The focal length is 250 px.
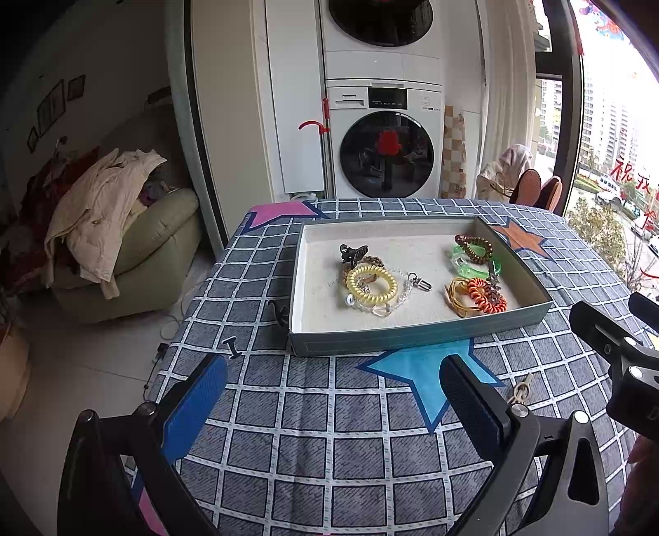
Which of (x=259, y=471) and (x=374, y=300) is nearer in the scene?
(x=259, y=471)

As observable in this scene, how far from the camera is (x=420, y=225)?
0.375 meters

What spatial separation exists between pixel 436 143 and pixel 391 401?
4.339ft

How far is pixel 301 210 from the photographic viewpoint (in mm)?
489

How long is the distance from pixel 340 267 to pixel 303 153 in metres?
1.072

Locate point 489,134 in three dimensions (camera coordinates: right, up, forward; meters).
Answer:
(0.801, 0.686, 0.969)

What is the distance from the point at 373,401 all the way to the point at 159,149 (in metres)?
1.338

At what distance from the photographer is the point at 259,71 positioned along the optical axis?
74.6 centimetres

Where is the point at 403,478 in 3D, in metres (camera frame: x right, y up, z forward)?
(0.052, -0.147, 0.128)

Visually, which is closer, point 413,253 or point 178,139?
point 413,253

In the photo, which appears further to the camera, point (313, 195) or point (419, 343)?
point (313, 195)

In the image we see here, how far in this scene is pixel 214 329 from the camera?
26.3 centimetres

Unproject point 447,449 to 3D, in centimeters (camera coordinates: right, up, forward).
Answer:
(8.9, -13.5, 14.0)

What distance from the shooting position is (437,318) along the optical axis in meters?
0.245

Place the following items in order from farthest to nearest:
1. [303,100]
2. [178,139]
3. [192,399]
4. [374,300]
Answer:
[303,100] → [178,139] → [374,300] → [192,399]

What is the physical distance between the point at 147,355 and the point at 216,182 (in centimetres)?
81.1

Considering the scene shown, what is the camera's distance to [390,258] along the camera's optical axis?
33.5cm

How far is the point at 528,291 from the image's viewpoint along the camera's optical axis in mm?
246

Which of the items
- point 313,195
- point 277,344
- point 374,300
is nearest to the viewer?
point 277,344

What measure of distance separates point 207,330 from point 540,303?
39.0cm

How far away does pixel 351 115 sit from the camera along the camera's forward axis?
1.068 m

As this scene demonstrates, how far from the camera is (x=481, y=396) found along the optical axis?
0.224ft

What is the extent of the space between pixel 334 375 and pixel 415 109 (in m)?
1.277
